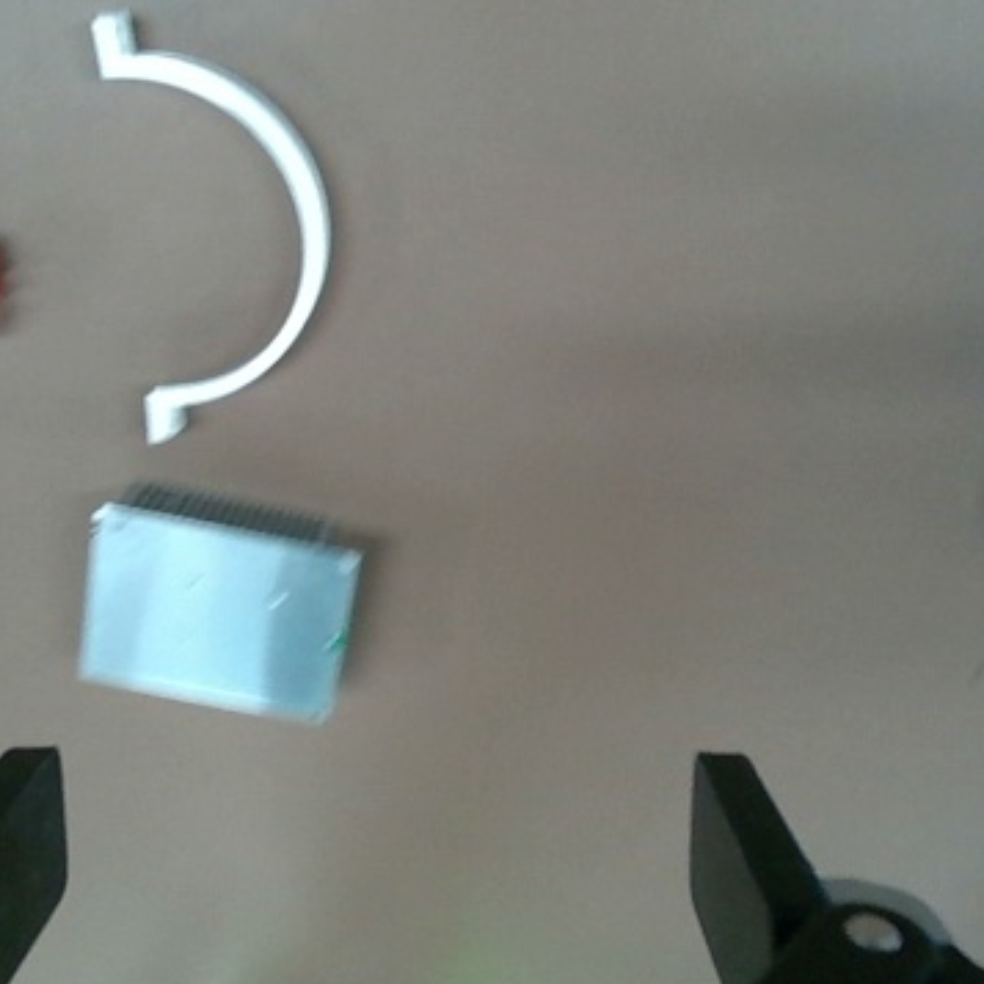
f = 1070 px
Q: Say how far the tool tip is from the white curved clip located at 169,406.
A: 15.0 in.
